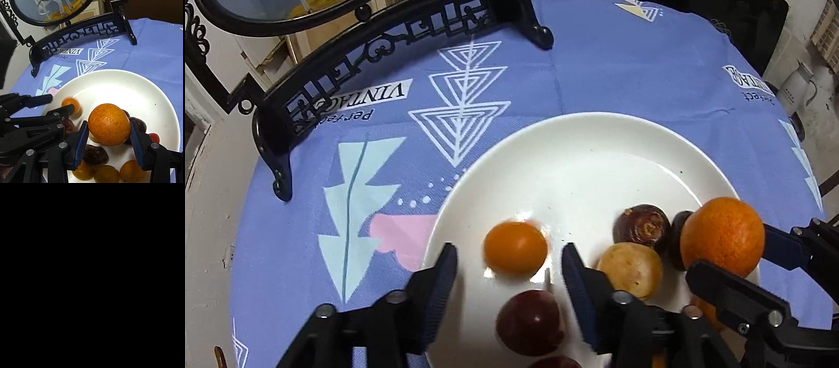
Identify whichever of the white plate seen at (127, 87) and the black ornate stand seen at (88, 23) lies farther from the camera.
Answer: The black ornate stand
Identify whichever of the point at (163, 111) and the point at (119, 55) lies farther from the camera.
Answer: The point at (119, 55)
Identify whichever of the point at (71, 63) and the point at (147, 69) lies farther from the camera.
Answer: The point at (71, 63)
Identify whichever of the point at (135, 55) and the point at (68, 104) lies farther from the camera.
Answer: The point at (135, 55)
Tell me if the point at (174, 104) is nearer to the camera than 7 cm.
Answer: No
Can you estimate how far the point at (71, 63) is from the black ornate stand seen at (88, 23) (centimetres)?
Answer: 14.2 cm
